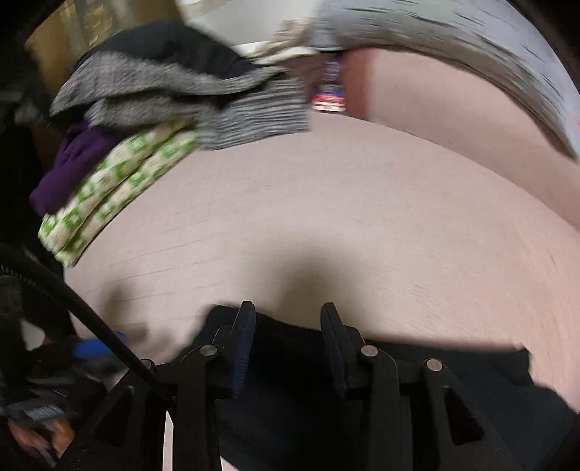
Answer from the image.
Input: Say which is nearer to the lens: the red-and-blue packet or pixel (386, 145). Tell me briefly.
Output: The closer one is pixel (386, 145).
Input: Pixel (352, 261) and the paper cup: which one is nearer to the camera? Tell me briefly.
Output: I can't tell, because I don't see any paper cup.
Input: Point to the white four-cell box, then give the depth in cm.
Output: I'd need a view that shows the white four-cell box, and this one doesn't.
